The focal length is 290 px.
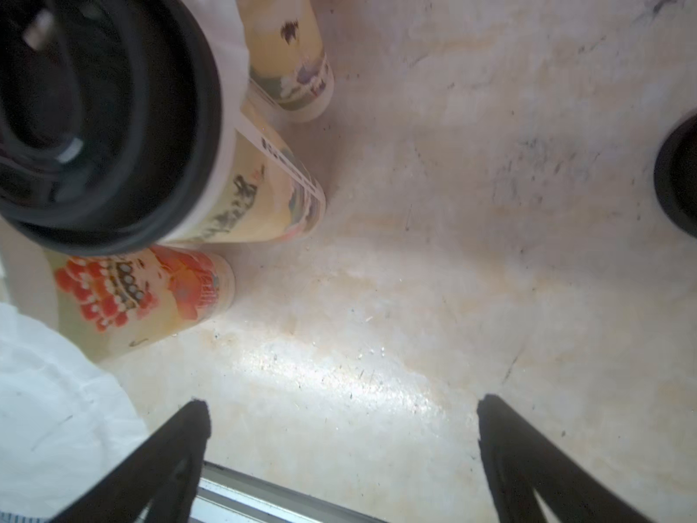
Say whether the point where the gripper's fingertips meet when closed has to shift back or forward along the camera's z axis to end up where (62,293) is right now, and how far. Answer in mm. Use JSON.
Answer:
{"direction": "forward", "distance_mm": 32}

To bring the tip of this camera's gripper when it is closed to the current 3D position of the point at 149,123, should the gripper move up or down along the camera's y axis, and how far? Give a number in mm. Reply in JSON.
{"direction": "up", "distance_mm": 85}

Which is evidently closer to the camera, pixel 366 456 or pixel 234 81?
pixel 234 81

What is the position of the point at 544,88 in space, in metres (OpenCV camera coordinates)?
(0.151, -0.125, 0.229)

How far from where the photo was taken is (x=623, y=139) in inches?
8.65

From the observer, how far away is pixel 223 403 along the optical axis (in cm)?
28.1

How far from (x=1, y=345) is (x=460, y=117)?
298 millimetres

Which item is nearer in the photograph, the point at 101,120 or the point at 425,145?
the point at 101,120

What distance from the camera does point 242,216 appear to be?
0.132m

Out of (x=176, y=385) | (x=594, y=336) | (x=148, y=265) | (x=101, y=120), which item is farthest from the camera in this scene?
(x=176, y=385)

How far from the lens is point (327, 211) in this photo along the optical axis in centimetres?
26.2

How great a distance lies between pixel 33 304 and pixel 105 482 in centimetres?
9.9

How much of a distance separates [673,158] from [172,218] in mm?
306

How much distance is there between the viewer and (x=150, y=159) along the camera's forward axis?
83 mm

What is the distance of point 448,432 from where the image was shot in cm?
24.3

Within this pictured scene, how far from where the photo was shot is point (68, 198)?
0.275ft

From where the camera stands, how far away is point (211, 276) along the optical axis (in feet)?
0.788

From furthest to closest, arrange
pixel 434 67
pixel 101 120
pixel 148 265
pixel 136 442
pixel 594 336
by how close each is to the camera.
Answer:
pixel 434 67 → pixel 594 336 → pixel 148 265 → pixel 136 442 → pixel 101 120

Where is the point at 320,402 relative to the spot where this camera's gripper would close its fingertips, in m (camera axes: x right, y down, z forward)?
(-0.023, 0.068, 0.167)

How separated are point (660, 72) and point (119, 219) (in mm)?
342

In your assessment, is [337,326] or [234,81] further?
[337,326]

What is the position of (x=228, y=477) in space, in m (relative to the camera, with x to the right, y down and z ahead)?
(-0.116, 0.193, 0.280)

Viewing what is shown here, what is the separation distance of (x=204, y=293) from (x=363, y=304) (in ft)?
0.430

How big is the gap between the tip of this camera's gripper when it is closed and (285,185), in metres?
0.115

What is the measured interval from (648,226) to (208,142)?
0.290 meters

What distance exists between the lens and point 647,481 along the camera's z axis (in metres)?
0.218

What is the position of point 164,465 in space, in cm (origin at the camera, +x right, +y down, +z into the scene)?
(-4.7, 4.8, 7.3)
